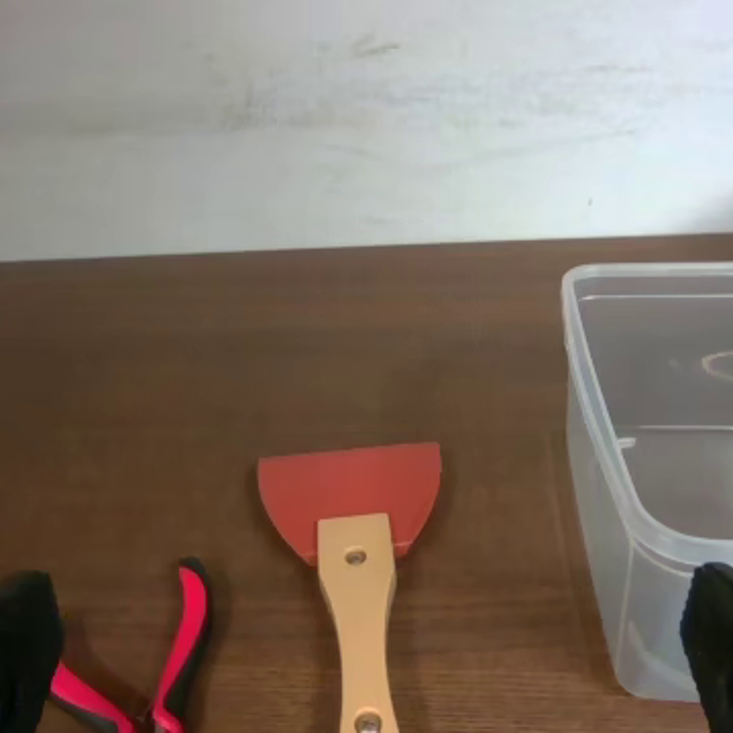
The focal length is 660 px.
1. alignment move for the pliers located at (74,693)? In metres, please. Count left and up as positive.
0.12, -0.15
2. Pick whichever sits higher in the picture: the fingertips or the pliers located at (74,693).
the fingertips
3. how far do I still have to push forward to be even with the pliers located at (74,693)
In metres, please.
0.10
